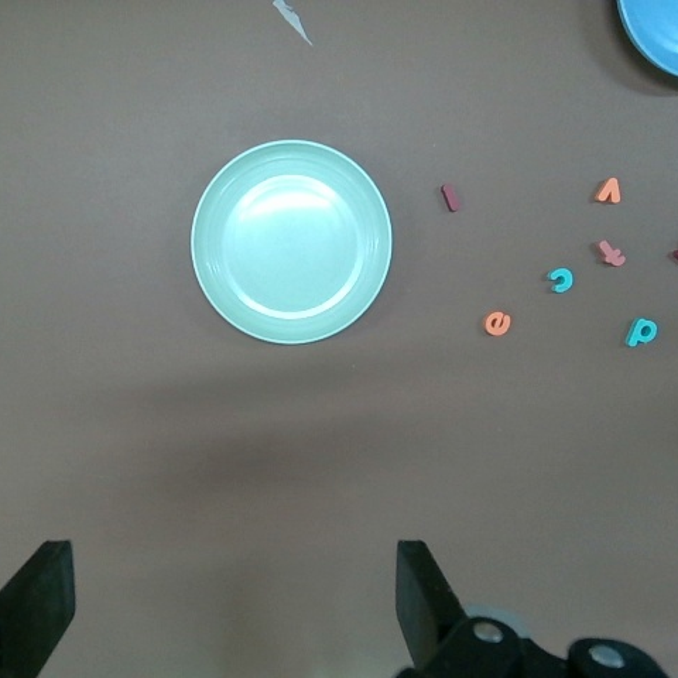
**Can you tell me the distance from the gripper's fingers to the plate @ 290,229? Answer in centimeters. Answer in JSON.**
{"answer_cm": 42.9}

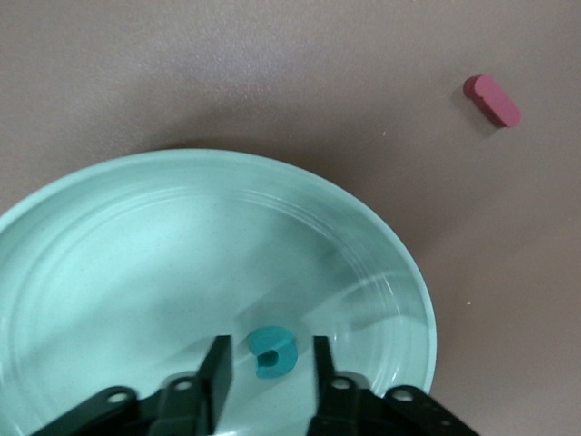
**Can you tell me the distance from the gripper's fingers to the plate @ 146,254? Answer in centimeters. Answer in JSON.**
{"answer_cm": 7.3}

